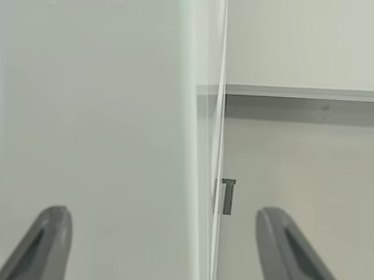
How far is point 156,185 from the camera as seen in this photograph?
0.18 metres

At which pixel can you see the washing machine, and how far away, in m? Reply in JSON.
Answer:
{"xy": [87, 122], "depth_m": 0.164}

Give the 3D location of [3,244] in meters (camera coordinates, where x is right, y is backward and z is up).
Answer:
(-0.083, -0.205, -0.047)

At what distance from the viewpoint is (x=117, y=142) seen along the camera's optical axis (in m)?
0.17

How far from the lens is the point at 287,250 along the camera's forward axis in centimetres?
8.8

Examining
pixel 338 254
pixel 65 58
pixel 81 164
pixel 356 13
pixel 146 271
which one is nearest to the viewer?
pixel 65 58

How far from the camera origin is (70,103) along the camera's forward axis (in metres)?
0.16

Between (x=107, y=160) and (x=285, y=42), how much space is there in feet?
2.09

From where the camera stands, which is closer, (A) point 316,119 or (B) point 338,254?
(B) point 338,254

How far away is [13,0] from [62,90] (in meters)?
0.03

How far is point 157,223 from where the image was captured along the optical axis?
0.19m

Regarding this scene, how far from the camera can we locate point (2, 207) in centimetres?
19.1

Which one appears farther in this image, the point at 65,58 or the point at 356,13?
the point at 356,13

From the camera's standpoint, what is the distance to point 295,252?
0.09m

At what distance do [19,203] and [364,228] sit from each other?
0.55 meters

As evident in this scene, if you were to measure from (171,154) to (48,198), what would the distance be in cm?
5.6

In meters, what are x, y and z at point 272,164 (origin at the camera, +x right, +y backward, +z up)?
(0.133, -0.758, -0.040)

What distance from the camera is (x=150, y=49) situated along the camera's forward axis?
0.15m
